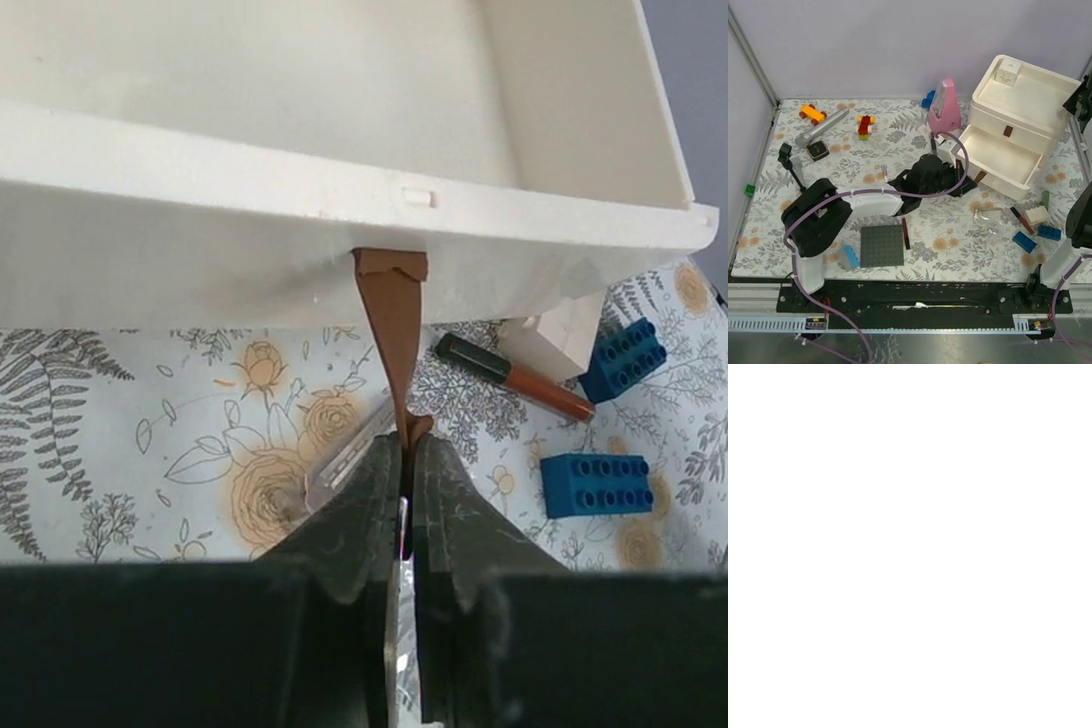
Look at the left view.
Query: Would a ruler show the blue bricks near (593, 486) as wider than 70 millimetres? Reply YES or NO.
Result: NO
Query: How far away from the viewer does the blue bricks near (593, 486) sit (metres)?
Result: 0.340 metres
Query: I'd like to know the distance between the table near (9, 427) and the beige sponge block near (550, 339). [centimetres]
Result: 23.7 centimetres
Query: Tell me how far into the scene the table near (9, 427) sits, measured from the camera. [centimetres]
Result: 21.2 centimetres
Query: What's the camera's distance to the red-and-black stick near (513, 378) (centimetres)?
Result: 34.1 centimetres
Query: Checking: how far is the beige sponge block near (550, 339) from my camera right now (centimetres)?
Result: 33.3 centimetres
